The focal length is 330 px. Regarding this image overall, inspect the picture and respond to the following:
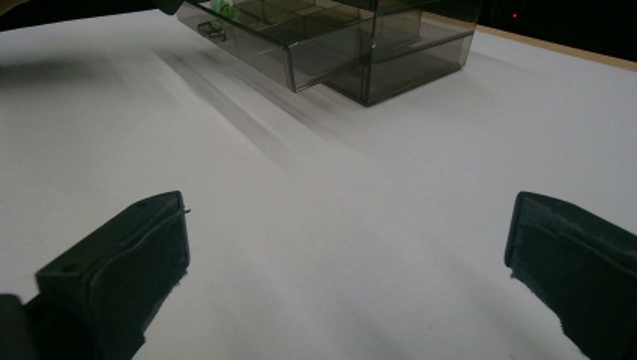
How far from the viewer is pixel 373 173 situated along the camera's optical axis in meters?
0.203

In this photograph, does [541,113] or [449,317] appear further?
[541,113]

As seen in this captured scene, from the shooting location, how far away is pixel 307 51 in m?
0.211

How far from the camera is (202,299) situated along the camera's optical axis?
138 millimetres

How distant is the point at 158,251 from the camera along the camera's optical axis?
74mm

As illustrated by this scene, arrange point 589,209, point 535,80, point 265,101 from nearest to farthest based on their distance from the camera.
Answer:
1. point 589,209
2. point 265,101
3. point 535,80

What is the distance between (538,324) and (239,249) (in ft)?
0.430

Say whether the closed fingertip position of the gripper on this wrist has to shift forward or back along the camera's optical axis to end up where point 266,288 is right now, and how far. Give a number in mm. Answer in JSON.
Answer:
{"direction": "forward", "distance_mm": 30}

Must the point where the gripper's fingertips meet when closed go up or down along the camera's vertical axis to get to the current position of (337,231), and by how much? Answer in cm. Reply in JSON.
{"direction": "down", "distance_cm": 2.0}

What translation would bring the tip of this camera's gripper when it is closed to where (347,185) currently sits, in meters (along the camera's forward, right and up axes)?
(0.083, 0.009, 0.003)

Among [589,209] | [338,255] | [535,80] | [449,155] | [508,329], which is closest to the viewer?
[508,329]

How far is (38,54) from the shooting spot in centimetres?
36.9

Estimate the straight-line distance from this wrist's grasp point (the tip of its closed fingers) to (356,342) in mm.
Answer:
57

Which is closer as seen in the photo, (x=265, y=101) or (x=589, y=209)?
(x=589, y=209)

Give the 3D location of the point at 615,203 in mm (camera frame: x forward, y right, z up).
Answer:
(182, 167, -13)

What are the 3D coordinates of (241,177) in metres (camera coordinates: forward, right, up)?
(0.200, -0.047, 0.001)

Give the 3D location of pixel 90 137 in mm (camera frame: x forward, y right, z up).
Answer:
(236, -165, 31)

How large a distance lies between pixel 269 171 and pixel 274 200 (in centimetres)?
2.6

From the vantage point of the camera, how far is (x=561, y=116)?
0.849 feet

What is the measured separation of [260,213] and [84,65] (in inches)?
12.16

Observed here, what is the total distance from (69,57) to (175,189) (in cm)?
29.2

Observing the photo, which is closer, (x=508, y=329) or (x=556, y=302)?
(x=556, y=302)

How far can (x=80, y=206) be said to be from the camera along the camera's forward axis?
0.595 feet

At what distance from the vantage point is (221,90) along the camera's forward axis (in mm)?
296

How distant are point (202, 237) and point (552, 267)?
14.4 centimetres

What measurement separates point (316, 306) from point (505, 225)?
0.108 meters

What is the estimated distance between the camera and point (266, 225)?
17.0cm
